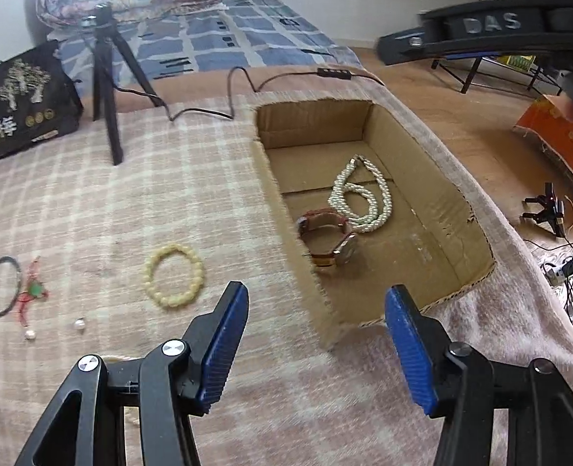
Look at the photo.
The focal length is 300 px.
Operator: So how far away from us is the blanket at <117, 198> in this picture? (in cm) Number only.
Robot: 29.6
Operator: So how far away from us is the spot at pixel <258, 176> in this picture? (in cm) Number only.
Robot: 33.2
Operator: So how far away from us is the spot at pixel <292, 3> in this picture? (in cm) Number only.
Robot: 127.6
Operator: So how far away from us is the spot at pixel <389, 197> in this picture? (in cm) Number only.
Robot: 32.2
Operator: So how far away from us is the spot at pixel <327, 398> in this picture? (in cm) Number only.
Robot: 20.5
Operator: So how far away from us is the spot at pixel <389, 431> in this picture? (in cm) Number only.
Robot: 18.9
